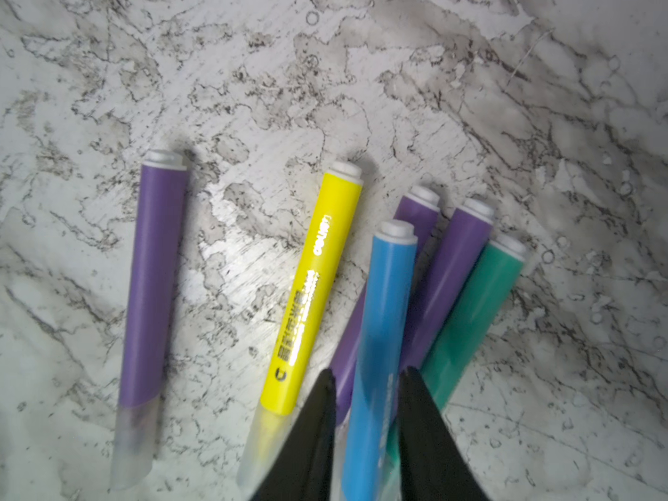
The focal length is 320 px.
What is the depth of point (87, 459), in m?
0.147
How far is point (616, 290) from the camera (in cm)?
13.4
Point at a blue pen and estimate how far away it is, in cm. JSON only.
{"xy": [396, 240], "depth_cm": 10.5}
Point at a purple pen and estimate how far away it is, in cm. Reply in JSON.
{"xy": [163, 174], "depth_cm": 12.2}
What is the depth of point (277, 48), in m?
0.129
